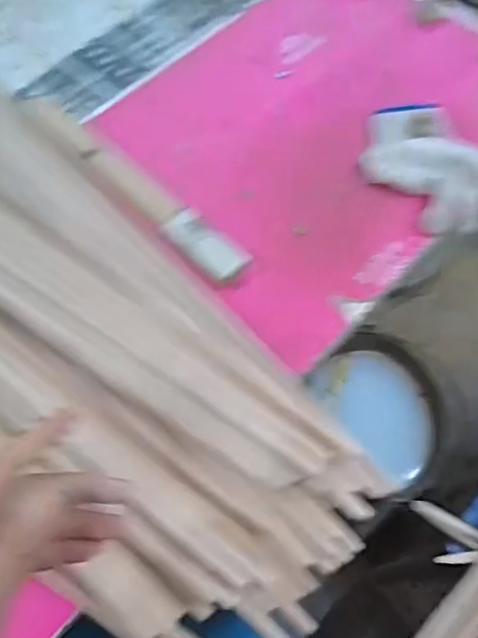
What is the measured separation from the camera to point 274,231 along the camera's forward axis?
0.520 m

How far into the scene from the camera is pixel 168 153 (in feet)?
1.824

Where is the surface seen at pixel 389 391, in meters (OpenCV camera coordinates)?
(0.266, 0.129, 1.012)

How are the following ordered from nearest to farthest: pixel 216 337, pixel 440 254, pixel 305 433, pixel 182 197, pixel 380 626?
pixel 305 433
pixel 216 337
pixel 182 197
pixel 380 626
pixel 440 254

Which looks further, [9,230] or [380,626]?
[380,626]

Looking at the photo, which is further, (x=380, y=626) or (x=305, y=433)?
(x=380, y=626)

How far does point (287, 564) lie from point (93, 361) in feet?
0.694

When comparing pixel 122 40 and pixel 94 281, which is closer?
pixel 94 281

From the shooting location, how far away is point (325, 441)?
0.409m

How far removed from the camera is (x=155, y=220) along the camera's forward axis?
0.517m

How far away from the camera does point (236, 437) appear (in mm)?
415

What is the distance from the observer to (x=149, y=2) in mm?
669

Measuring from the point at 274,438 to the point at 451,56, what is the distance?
1.663 feet

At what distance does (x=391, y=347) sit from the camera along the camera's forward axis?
1035 millimetres

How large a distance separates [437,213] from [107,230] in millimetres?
311

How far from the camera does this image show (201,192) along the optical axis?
1.734 feet

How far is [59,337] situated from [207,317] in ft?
0.400

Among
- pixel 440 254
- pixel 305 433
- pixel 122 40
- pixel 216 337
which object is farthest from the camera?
pixel 440 254

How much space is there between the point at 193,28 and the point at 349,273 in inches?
14.32

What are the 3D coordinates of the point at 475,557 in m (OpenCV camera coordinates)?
(0.261, 0.263, 0.631)

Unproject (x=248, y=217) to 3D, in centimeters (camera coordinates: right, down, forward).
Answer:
(0.8, -9.2, 52.0)

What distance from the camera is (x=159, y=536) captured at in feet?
1.251

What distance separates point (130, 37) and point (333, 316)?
412 millimetres
